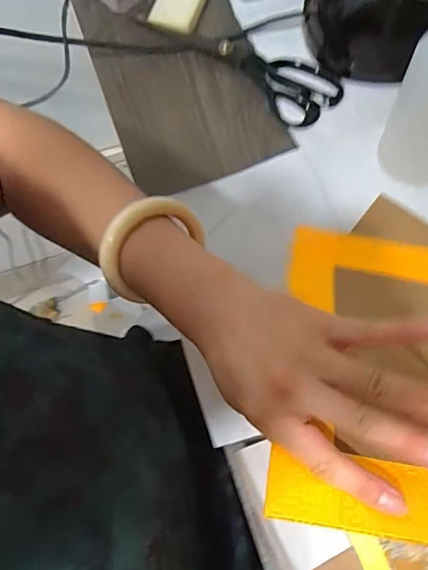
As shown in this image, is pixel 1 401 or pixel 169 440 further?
pixel 169 440

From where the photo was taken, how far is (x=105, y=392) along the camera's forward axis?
27.9 centimetres

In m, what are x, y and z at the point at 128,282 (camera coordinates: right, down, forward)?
(-0.056, 0.001, 0.313)

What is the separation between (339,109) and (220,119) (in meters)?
0.128

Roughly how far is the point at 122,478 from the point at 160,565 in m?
0.054

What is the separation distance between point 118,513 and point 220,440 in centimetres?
14.1

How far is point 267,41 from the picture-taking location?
52.7cm

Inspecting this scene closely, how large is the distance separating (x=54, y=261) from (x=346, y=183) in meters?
0.845

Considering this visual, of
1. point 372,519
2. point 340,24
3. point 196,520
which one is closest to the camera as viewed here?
point 372,519

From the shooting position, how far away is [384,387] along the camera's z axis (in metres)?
0.221

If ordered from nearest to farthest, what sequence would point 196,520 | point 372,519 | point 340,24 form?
point 372,519 < point 196,520 < point 340,24

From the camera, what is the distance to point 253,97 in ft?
1.632

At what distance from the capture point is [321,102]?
486 mm

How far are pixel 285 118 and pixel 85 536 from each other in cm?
42.7

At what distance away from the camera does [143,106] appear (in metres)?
0.503

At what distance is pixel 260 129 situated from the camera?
487mm

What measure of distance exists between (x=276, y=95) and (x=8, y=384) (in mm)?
398

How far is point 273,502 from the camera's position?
21.9 centimetres

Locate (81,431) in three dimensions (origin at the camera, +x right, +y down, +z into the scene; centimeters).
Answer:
(-7.2, 8.4, 24.9)

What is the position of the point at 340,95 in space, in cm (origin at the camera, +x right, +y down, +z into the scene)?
(14.2, -20.1, 49.4)

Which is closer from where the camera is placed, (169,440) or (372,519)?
(372,519)

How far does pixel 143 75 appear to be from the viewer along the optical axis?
1.705 ft
